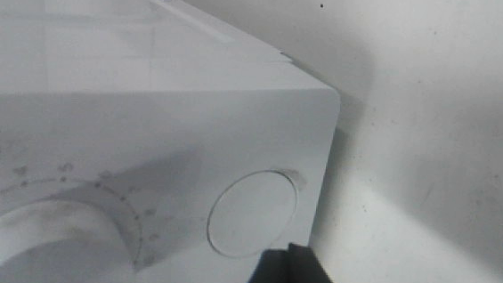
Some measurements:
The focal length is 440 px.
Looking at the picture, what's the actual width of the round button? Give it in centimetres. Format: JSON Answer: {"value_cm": 3.4}
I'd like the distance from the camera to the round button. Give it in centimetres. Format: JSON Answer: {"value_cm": 15.4}
